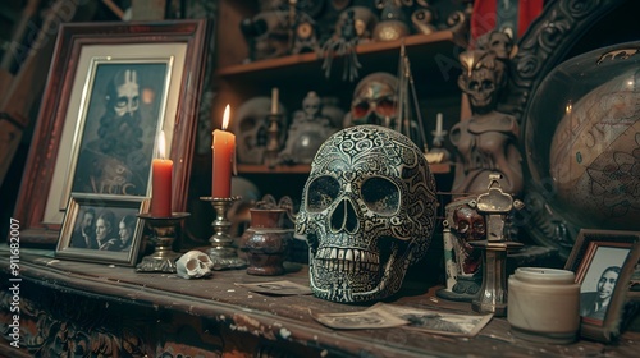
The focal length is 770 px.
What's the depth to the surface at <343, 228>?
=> Approximately 82.2 centimeters.
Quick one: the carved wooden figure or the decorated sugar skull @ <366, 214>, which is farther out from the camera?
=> The carved wooden figure.
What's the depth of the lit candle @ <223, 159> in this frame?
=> Approximately 100.7 centimeters.
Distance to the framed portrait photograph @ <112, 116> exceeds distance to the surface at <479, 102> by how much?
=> Approximately 16.9 centimeters.
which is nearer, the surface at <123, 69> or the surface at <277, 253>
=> The surface at <277, 253>.
